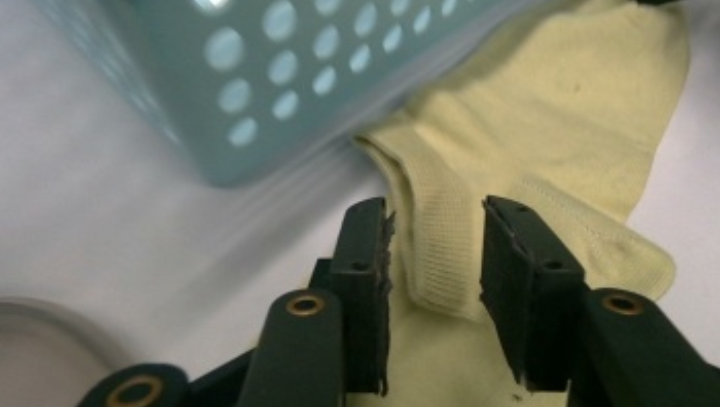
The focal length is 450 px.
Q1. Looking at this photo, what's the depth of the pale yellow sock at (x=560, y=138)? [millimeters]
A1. From where the picture was taken, the pale yellow sock at (x=560, y=138) is about 156 millimeters away.

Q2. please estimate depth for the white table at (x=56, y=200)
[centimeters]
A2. Looking through the camera, the white table at (x=56, y=200) is about 13.7 centimeters away.

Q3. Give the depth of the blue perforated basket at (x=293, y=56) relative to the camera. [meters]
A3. The camera sees the blue perforated basket at (x=293, y=56) at a depth of 0.117 meters.

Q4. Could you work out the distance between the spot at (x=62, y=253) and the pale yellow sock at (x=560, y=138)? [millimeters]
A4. distance from the spot at (x=62, y=253) to the pale yellow sock at (x=560, y=138) is roughly 162 millimeters

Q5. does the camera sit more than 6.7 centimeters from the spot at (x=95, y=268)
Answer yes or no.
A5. yes

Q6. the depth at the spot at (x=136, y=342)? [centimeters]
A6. The spot at (x=136, y=342) sits 12.0 centimeters from the camera.

